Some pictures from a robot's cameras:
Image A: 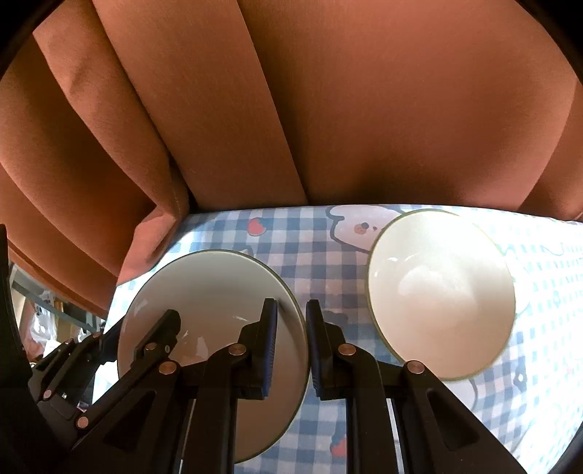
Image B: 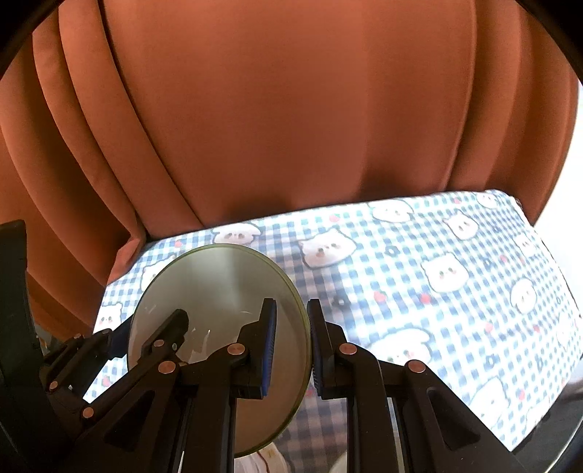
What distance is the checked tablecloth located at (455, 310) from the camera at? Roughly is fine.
approximately 29 cm
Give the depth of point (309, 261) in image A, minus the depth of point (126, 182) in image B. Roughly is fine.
-9 cm
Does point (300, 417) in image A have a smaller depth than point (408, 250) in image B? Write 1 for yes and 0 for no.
1
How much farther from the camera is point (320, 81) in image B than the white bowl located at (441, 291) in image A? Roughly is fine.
12 cm
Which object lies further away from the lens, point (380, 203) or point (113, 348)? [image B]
point (380, 203)
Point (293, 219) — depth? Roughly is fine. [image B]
approximately 46 cm
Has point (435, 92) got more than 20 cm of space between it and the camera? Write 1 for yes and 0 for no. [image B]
1
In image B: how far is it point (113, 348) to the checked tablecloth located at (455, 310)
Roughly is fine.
approximately 43 cm
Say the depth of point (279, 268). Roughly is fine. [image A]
approximately 22 cm
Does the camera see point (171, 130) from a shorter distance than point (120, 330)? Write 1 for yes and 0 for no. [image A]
0
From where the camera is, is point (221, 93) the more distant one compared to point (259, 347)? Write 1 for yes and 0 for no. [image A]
1
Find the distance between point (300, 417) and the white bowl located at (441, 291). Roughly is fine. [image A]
approximately 16 cm
